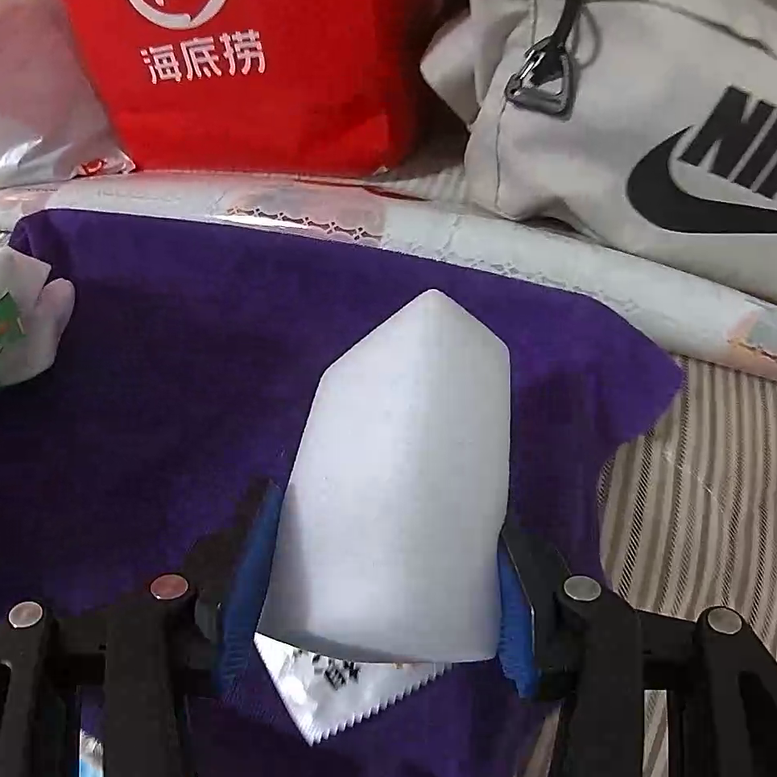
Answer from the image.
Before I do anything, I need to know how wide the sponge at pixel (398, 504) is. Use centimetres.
Approximately 5.1cm.
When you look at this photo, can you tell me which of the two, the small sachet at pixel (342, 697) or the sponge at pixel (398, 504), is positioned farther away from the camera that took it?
Looks like the small sachet.
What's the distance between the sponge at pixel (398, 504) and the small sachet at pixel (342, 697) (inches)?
3.3in
